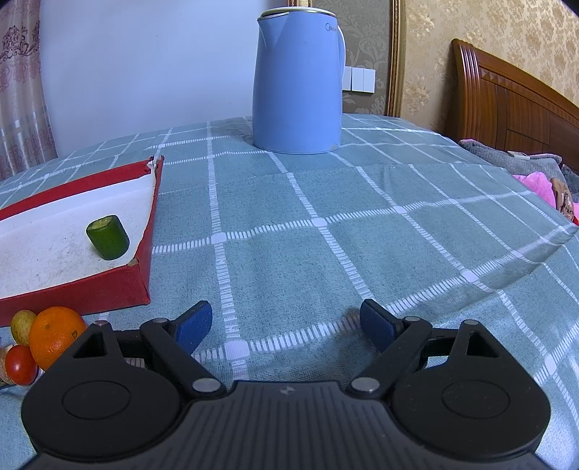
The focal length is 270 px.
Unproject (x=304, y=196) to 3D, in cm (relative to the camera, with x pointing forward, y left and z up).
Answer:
(27.8, -1.9, 4.6)

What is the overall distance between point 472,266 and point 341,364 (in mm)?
145

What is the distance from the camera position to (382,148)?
1.388ft

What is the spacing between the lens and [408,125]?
24.01 inches

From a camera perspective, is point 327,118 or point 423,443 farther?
point 327,118

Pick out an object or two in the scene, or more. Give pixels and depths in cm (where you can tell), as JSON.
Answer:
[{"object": "blue kettle", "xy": [299, 80], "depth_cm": 33.0}, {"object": "red tomato", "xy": [21, 364]}, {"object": "yellowish fruit", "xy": [22, 325]}]

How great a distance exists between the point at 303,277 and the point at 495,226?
9.30 inches

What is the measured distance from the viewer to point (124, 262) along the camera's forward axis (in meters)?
0.191

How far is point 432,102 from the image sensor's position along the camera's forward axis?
85.9 centimetres

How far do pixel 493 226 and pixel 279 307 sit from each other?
0.842 ft

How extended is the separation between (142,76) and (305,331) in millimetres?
1161

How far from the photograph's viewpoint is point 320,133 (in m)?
0.379

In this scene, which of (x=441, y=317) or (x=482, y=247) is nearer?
(x=441, y=317)

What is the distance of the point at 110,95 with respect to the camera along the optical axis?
863 millimetres

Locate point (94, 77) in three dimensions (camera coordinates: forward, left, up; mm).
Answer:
(799, 836, 713)

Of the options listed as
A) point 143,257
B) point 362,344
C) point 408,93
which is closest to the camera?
point 362,344

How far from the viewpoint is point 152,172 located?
0.285m

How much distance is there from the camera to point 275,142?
387 mm
